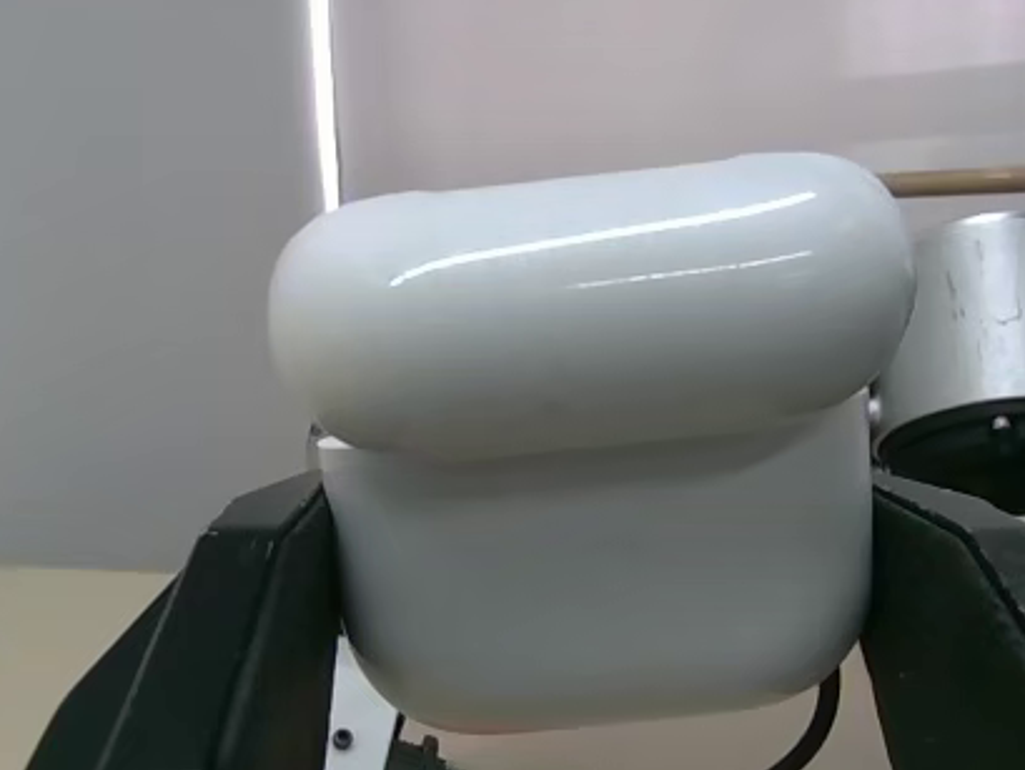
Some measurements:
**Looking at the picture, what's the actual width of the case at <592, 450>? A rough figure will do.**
About 5 centimeters.

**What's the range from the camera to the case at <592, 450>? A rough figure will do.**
About 9 centimeters.

